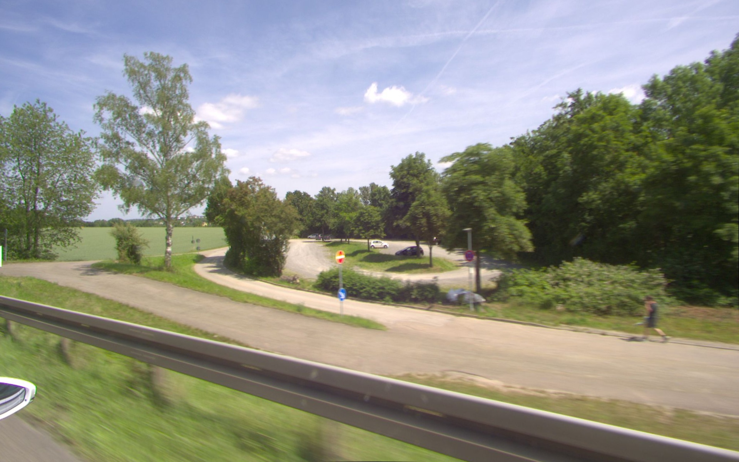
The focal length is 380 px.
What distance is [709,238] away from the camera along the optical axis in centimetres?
2164

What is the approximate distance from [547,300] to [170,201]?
25733mm

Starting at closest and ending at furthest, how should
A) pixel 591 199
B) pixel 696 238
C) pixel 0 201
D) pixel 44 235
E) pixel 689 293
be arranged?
pixel 689 293
pixel 696 238
pixel 591 199
pixel 0 201
pixel 44 235

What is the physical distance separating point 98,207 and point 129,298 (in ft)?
91.7

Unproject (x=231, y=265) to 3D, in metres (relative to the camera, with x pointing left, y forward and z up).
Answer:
(16.08, 43.96, -3.10)

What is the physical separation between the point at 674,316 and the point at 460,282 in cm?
1393

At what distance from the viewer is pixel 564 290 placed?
20.2 metres

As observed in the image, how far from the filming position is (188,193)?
31833mm

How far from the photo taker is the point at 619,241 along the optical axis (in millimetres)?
26696

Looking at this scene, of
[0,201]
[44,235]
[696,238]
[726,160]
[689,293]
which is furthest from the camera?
[44,235]

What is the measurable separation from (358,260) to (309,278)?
49.0 feet

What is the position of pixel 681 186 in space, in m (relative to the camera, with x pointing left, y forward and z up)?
(-17.74, 21.56, 2.80)

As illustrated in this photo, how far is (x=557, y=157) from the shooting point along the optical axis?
114 feet

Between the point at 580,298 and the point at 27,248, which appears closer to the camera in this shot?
the point at 580,298

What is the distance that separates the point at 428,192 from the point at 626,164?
1625cm

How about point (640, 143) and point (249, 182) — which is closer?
point (640, 143)

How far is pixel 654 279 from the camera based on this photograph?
2166 centimetres

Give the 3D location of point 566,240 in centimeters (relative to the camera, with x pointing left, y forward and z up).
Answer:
(-1849, 3555, -26)

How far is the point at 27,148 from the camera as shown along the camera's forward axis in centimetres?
3846

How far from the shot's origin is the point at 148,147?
91.3 feet

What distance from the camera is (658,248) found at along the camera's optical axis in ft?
81.5

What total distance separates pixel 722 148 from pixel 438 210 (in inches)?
782

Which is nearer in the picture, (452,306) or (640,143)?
(452,306)
